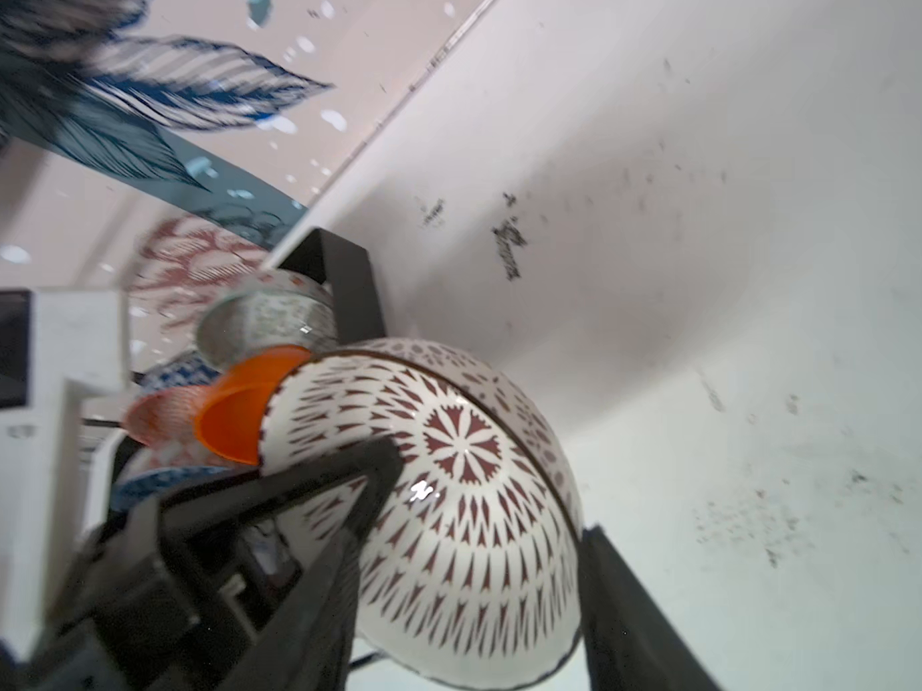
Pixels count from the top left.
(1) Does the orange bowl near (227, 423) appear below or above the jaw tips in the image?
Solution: In the image, the orange bowl near (227, 423) is above the jaw tips.
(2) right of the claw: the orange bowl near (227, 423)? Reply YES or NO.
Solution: NO
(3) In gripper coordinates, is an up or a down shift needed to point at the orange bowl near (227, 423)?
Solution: Go down.
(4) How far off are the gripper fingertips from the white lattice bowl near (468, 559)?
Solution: That's about 9.5 cm.
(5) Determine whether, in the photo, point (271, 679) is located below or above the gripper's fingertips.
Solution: Point (271, 679) appears below the gripper's fingertips in the photo.
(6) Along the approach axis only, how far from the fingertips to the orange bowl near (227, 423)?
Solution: 20.3 cm or so.
